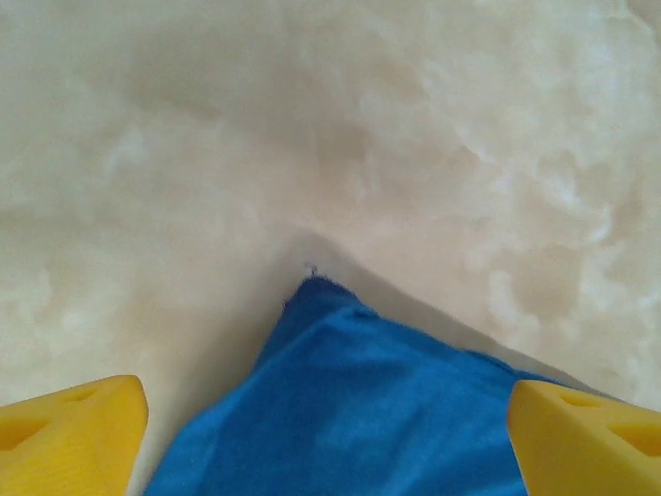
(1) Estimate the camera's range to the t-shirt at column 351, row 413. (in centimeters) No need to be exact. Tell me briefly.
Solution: Close to 15 cm.
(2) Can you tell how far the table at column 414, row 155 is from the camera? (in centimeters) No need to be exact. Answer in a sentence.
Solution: The depth is 16 cm.
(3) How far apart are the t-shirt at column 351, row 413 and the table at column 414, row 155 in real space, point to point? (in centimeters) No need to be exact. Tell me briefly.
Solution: About 10 cm.
